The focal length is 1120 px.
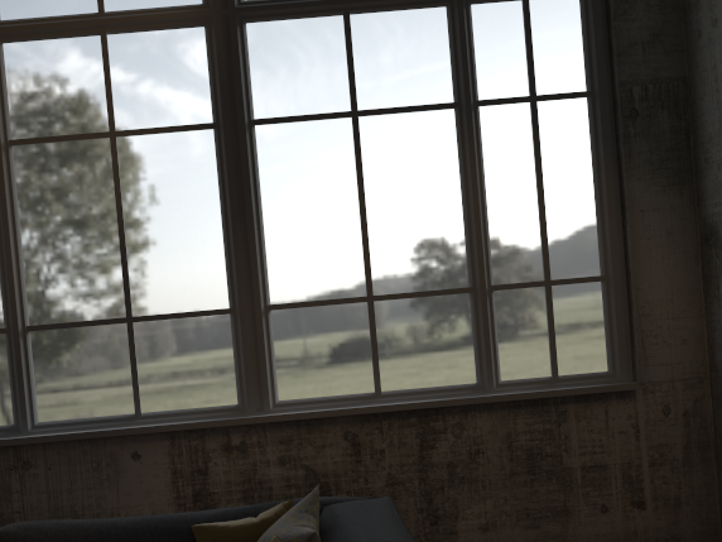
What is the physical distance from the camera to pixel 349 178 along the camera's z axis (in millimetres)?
6366

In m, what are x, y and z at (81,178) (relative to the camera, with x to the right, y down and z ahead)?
(-1.56, -0.52, 6.19)

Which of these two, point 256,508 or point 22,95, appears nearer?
point 256,508

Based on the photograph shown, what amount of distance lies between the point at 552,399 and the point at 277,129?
7.08ft

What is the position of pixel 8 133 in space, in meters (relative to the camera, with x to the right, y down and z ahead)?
(-1.96, -0.77, 6.15)

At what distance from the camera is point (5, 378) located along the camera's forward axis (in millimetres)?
6079

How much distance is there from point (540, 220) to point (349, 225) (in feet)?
3.55

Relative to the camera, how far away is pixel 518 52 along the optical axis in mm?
6515

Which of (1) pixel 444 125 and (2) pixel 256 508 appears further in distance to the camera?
(1) pixel 444 125

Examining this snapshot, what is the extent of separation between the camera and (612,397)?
6.40 m

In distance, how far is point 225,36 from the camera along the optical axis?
631 centimetres

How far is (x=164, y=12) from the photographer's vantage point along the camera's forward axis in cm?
627

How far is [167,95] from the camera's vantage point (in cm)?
627

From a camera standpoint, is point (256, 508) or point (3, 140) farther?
point (3, 140)

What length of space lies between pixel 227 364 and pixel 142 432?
2.03ft

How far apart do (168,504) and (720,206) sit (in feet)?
11.1

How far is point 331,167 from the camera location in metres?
6.36

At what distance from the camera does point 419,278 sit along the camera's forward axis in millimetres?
6382

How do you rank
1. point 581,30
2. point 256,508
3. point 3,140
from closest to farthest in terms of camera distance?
point 256,508 → point 3,140 → point 581,30

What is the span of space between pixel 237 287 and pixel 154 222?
0.59 m

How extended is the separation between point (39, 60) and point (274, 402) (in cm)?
231

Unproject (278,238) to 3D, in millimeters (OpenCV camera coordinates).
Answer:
(-465, -183, 6300)

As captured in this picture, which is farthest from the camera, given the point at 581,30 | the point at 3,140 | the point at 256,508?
the point at 581,30
